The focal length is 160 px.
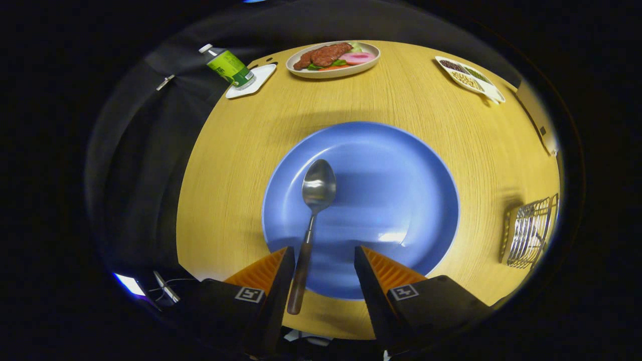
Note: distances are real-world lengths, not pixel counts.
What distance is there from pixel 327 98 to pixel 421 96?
15.2cm

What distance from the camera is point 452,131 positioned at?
159 millimetres

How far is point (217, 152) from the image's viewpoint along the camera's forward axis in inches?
10.16

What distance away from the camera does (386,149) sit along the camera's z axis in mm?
169

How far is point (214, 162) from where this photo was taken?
0.831ft

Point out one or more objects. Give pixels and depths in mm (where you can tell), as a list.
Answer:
- blue plate (401, 175): 159 mm
- wire cutlery holder (529, 233)
- white coaster (253, 80): 294 mm
- round wooden table (235, 150): 243 mm
- spoon (318, 188): 163 mm
- green-labelled bottle (228, 66)

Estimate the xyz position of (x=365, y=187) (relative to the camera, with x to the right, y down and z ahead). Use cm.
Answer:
(4.2, 0.0, 16.7)

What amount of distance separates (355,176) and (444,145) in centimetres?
12.5

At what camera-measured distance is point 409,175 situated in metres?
0.16

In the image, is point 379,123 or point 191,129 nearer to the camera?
point 379,123

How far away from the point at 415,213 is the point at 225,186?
265mm

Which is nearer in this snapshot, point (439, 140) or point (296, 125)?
point (439, 140)

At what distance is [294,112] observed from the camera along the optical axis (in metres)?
0.23

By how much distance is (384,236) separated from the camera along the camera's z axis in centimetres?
14.9

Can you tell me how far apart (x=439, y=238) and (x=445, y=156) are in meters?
0.11

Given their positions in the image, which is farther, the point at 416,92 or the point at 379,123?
the point at 416,92

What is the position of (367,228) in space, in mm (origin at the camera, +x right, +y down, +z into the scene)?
(42, 48, 156)

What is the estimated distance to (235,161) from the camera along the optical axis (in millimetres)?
236
